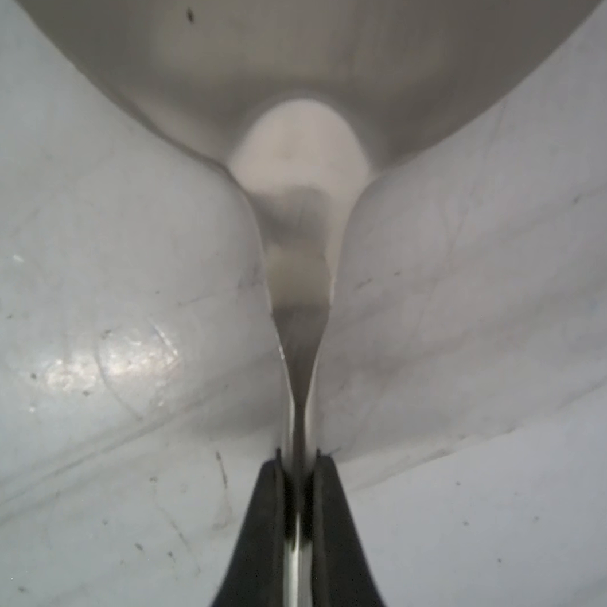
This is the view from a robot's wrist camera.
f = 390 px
(1) What's the approach distance from the fingertips to the metal spatula at pixel (308, 7) (centimeters)? Tell me briefly.
Solution: Estimated 1.4 cm.
(2) To get the tool pointing straight at the metal spatula at pixel (308, 7), which way do I go and by how much (centimeters)? Tell me briefly.
Solution: You'd go 0.2 cm right and 9.5 cm up.
